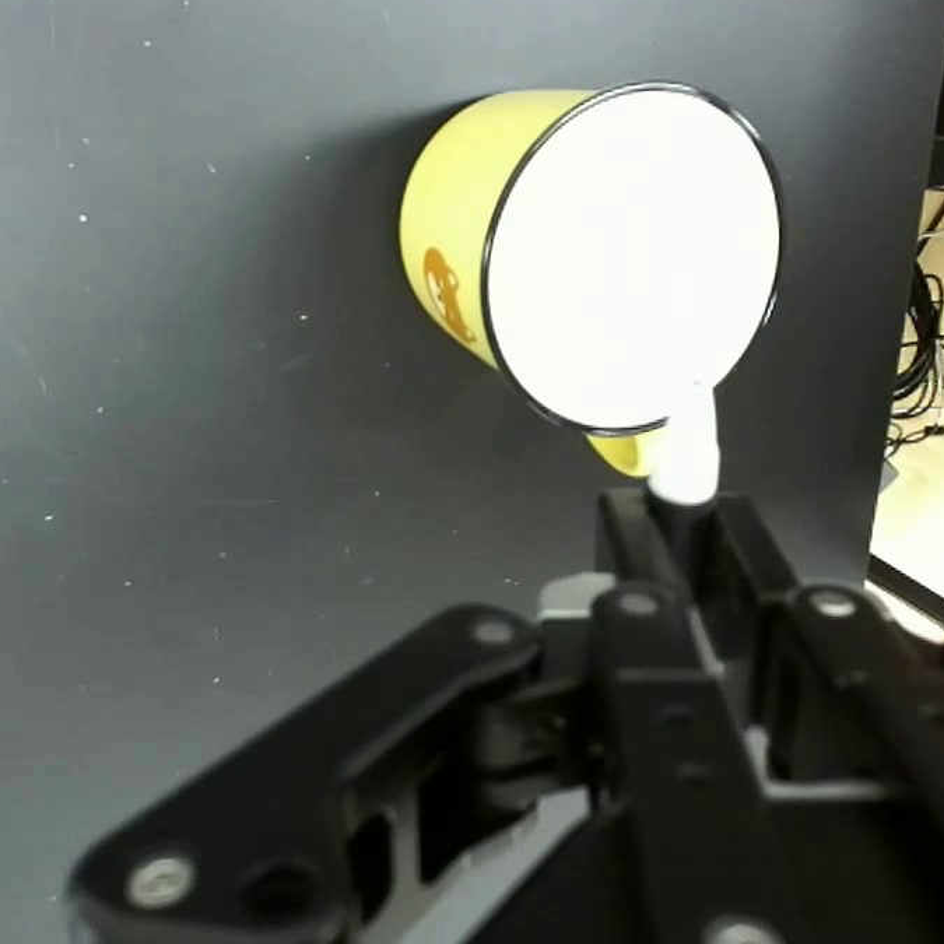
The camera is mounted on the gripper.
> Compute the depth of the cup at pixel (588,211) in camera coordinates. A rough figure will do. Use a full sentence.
The cup at pixel (588,211) sits 0.27 meters from the camera.
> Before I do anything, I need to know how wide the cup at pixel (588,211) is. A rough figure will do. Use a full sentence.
A grasp on the cup at pixel (588,211) requires a jaw opening of about 0.11 meters.
